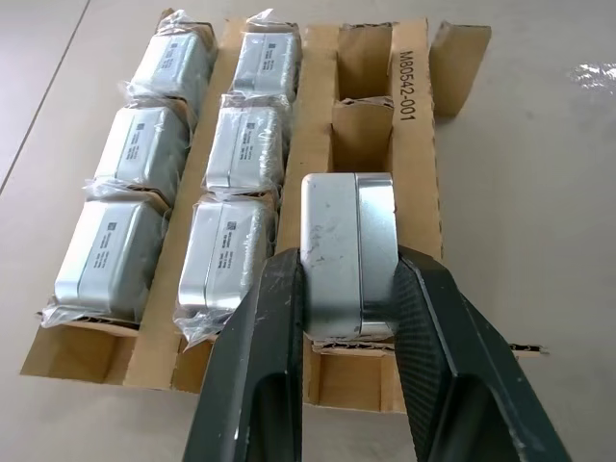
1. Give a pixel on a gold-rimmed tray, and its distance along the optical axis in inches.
Not in the image
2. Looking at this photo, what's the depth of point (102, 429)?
Approx. 6 in
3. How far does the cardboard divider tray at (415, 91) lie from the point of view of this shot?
Approx. 6 in
